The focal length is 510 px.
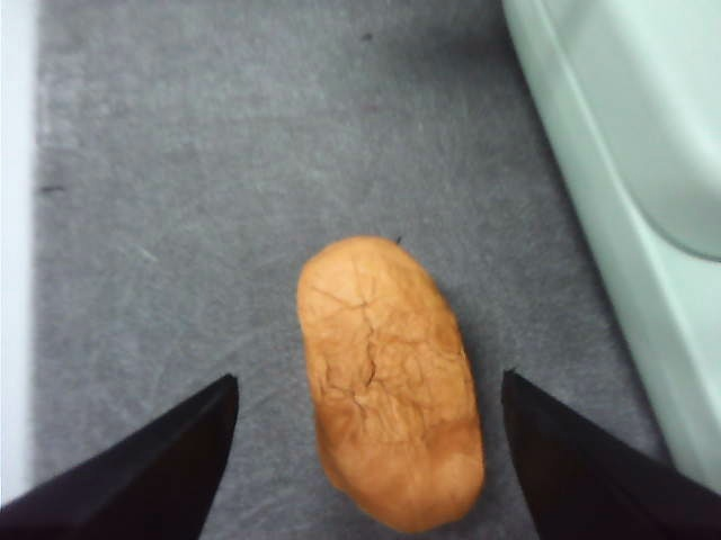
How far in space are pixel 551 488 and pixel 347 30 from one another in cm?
22.5

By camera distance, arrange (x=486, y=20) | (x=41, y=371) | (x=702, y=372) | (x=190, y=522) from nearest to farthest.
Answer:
1. (x=190, y=522)
2. (x=702, y=372)
3. (x=41, y=371)
4. (x=486, y=20)

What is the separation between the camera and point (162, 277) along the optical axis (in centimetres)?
19.7

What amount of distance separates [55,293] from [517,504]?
18.5 cm

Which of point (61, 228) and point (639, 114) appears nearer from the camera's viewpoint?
point (639, 114)

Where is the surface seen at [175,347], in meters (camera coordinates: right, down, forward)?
(-0.072, 0.029, 0.188)

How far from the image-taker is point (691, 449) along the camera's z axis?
150 mm

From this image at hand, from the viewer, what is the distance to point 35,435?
173mm

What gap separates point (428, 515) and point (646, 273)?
0.319 ft

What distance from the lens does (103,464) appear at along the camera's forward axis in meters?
0.082

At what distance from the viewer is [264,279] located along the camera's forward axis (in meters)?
0.200

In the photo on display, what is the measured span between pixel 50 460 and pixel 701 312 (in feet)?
0.693

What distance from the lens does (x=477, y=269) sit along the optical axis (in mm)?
208

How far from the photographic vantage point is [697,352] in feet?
0.473

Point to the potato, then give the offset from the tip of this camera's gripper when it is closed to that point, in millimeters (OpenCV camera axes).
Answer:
[385, 381], offset (4, 3, 21)

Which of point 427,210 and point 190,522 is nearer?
point 190,522

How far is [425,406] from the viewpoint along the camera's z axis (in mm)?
142

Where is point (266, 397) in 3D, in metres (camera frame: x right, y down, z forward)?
(-0.037, 0.047, 0.184)
